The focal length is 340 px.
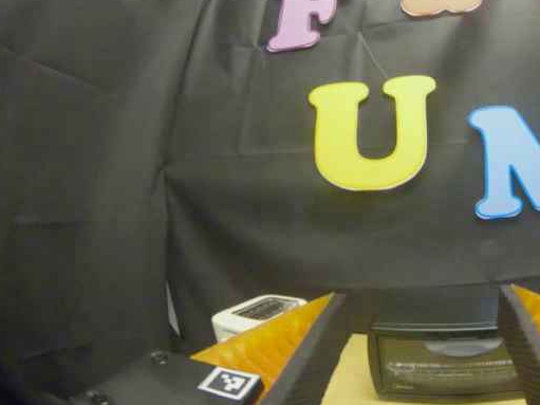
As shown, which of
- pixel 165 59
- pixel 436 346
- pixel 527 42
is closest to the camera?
pixel 436 346

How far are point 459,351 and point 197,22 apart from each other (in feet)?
4.633

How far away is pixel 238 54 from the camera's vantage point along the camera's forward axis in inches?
42.54

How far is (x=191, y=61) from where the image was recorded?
3.693ft

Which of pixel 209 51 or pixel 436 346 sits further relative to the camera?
pixel 209 51

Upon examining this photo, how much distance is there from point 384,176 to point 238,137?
0.468 m

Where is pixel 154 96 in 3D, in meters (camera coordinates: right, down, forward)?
(-0.401, -0.348, 1.016)

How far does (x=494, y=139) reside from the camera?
696 millimetres

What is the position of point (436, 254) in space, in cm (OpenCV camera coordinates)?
(40.4, 16.1, 77.0)

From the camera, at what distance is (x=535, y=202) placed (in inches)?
25.20

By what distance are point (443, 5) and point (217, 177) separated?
91.6cm

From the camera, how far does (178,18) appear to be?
109.6 cm

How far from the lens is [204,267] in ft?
3.463

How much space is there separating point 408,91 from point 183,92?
76.1 cm

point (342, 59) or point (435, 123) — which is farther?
point (342, 59)

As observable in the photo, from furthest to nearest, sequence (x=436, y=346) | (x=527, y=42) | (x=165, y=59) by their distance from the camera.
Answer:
(x=165, y=59)
(x=527, y=42)
(x=436, y=346)

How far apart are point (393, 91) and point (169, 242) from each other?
0.861 metres

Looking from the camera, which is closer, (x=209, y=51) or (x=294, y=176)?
(x=294, y=176)

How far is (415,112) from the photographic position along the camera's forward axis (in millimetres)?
783

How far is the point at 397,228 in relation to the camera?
32.06 inches

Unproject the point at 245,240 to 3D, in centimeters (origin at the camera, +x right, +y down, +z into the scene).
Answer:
(-7.7, 12.6, 100.4)

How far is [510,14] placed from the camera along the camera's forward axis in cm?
65.3

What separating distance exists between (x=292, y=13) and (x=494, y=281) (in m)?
1.152
